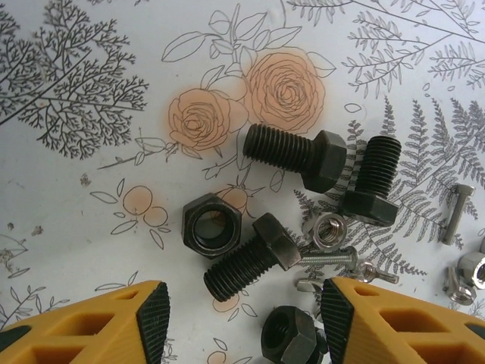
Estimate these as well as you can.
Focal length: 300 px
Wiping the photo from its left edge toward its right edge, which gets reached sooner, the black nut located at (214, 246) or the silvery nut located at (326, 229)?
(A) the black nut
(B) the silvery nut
(A) the black nut
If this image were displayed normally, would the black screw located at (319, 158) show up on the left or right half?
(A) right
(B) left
(A) right
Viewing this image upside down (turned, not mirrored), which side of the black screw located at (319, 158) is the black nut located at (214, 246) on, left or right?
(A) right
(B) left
(A) right
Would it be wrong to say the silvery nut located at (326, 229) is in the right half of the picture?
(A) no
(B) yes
(A) no
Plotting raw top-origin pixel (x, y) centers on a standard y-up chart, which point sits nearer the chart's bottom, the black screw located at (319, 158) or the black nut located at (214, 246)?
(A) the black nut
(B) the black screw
(B) the black screw
